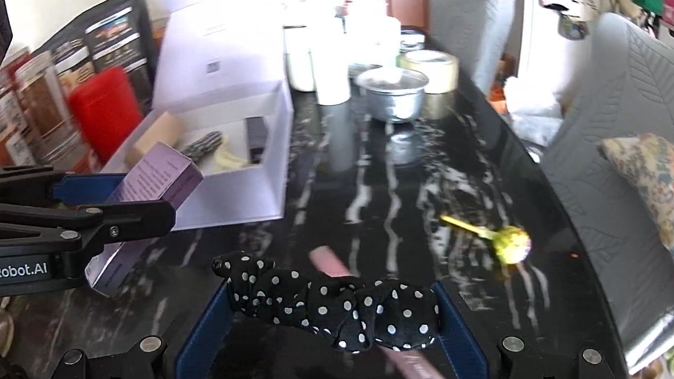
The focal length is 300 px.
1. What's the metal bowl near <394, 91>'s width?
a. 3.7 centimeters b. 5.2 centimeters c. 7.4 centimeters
c.
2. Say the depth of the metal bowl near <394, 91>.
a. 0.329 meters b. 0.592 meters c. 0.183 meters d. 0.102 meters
a.
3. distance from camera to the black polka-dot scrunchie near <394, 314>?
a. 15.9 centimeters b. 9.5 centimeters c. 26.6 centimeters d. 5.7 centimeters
b.
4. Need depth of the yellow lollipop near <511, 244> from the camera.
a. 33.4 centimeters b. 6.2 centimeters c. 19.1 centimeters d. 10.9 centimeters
c.
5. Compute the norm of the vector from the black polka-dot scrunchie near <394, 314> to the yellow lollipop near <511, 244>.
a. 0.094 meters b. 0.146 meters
b.
